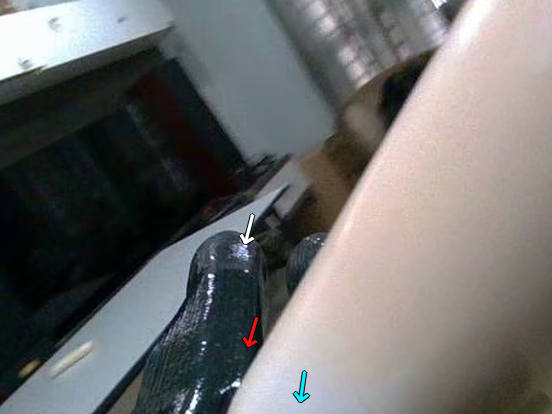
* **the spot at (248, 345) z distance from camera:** 3.0 inches
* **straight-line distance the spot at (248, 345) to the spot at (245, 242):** 1.8 inches
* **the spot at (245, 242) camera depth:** 4.7 inches
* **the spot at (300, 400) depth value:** 2.4 inches
